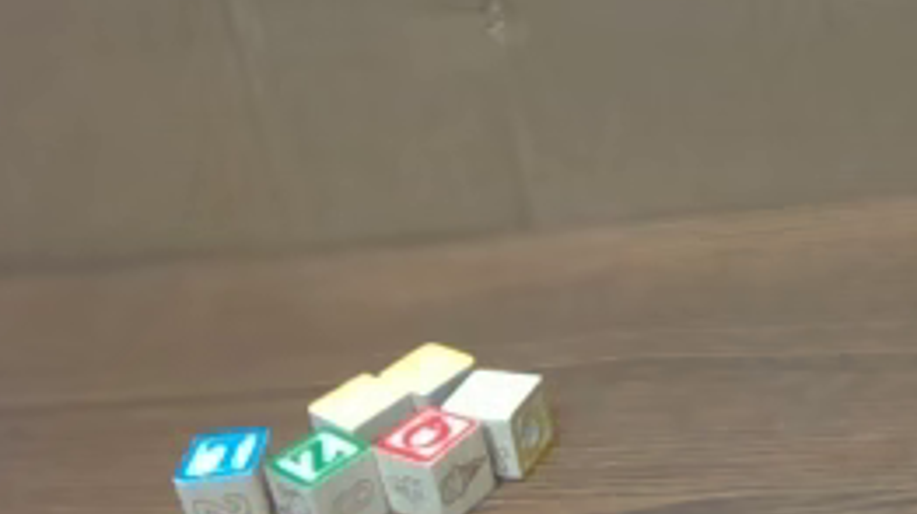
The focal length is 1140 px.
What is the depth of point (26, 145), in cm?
69.0
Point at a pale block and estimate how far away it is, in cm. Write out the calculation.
Pixel: (502, 396)
Edges: (476, 371), (542, 457)
Size in pixels = sqrt((542 - 476)^2 + (457 - 371)^2) = 108 px
Real size ≈ 4.2 cm
Depth = focal length * real size / size in pixels = 1140 * 4.2 / 108 = 44.3 cm
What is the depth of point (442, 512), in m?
0.415
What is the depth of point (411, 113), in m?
0.636
